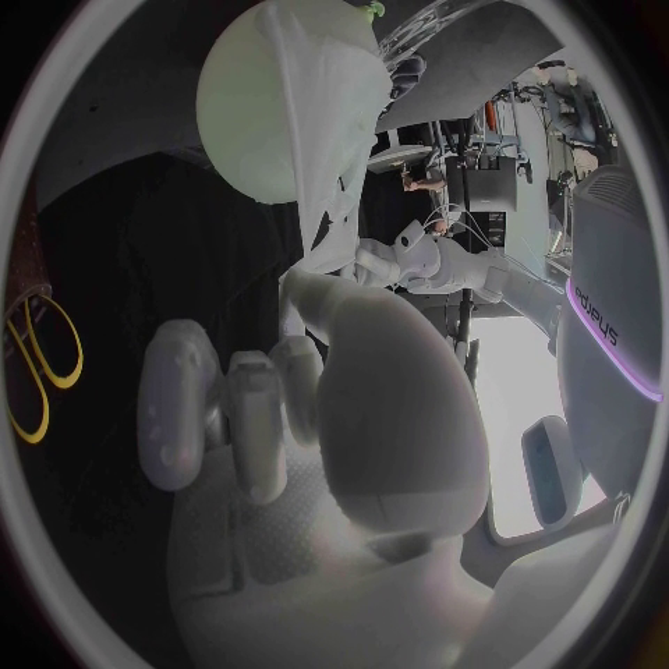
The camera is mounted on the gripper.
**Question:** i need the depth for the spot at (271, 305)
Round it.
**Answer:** 0.82 m

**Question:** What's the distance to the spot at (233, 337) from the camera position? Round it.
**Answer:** 0.62 m

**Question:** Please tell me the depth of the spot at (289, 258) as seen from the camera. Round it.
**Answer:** 0.96 m

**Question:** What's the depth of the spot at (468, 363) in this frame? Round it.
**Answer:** 0.58 m

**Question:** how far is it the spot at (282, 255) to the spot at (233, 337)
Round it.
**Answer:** 0.45 m

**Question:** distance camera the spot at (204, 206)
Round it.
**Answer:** 0.49 m

